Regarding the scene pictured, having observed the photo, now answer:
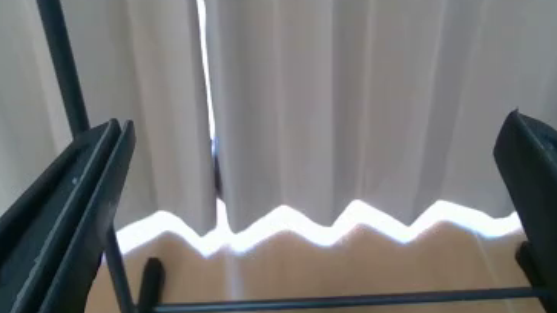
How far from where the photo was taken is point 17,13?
790mm

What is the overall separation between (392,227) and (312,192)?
0.617 feet

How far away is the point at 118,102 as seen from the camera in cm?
86.6

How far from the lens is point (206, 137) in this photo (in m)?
0.91

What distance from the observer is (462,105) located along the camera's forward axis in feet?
2.94

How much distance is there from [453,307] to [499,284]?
0.360ft

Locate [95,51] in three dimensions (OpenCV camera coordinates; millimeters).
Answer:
(-297, -170, 801)

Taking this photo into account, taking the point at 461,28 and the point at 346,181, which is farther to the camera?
the point at 346,181

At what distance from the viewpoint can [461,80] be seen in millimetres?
859

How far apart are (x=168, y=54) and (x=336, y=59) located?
28.0 cm

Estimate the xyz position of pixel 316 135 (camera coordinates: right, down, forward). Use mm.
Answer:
(67, -39, 926)

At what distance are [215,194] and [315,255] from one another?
232 millimetres

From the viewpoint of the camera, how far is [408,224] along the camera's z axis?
104.4 centimetres

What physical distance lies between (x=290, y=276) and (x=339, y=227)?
162 mm

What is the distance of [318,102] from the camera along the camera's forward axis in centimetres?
88.3

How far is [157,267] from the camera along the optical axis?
955mm

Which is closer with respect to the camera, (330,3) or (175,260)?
(330,3)

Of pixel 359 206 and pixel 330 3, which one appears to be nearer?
pixel 330 3

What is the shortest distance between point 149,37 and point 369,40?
1.179 feet

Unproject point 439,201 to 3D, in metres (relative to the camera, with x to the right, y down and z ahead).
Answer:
(0.333, 0.094, 1.051)

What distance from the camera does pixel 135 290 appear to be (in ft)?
3.02
